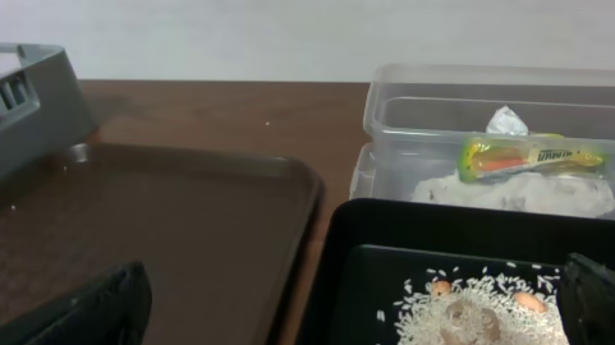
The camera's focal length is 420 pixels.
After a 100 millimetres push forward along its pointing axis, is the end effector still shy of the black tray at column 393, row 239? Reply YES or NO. YES
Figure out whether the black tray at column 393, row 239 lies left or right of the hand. right
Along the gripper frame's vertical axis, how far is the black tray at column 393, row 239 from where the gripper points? down: 133 millimetres
